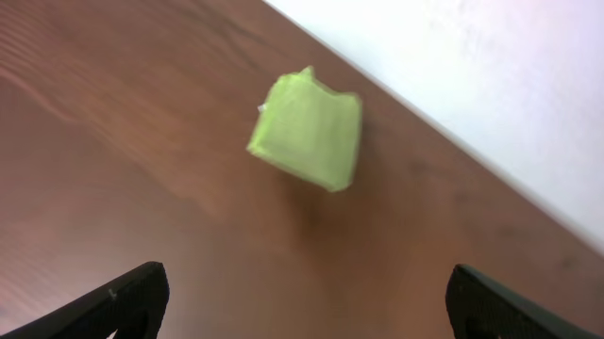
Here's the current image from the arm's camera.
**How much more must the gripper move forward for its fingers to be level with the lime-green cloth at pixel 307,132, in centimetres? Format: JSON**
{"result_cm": 30.7}

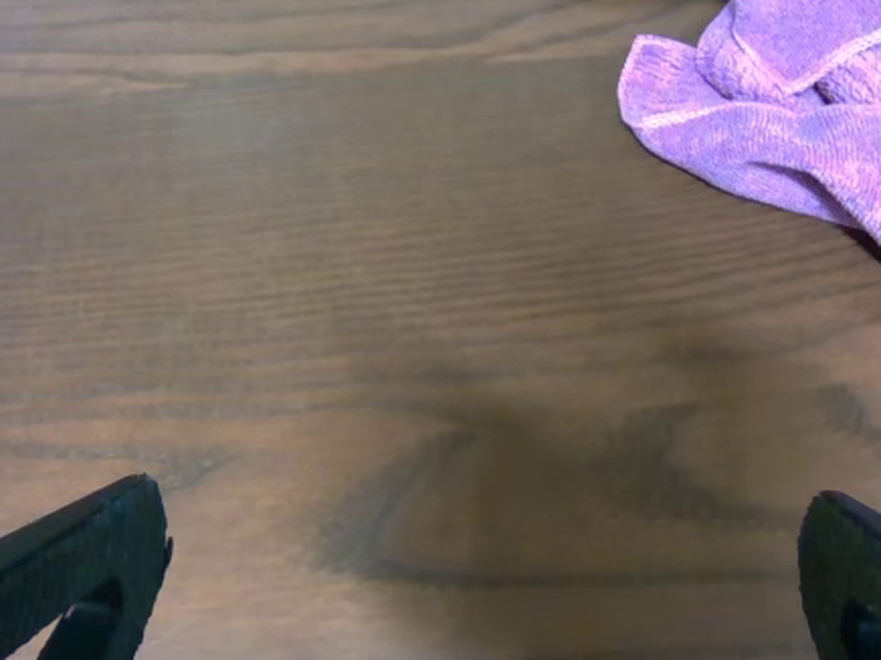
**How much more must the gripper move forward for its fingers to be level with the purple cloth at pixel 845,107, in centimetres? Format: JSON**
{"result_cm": 17.9}

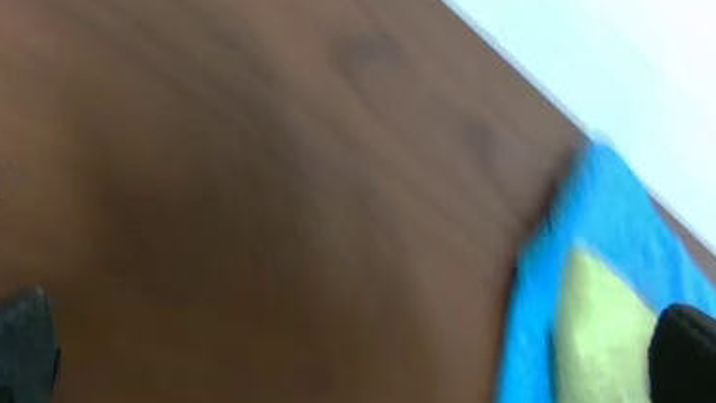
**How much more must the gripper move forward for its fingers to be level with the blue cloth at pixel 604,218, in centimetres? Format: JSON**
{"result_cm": 22.0}

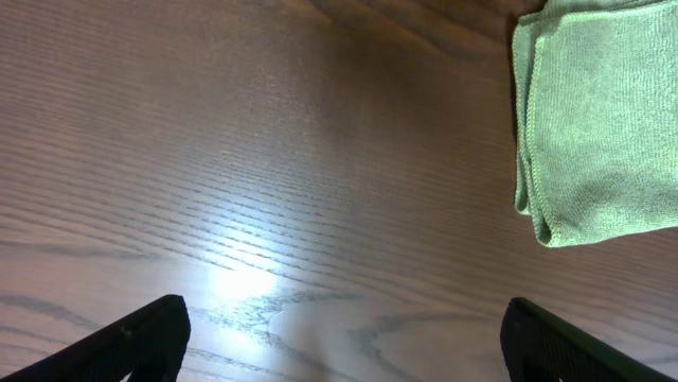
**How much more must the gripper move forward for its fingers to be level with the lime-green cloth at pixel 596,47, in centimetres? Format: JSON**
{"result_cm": 17.4}

